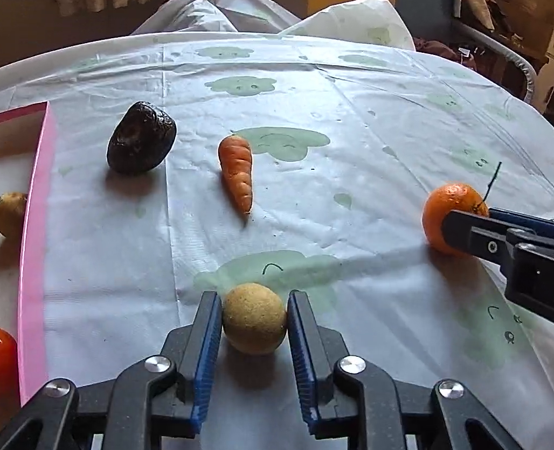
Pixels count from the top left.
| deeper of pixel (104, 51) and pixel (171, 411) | Pixel (104, 51) |
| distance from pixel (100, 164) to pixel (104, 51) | 23 cm |
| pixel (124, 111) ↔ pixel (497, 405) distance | 32 cm |
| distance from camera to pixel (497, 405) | 11 cm |
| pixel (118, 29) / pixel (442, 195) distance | 111 cm |
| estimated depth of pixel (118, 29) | 86 cm |
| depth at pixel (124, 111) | 24 cm |
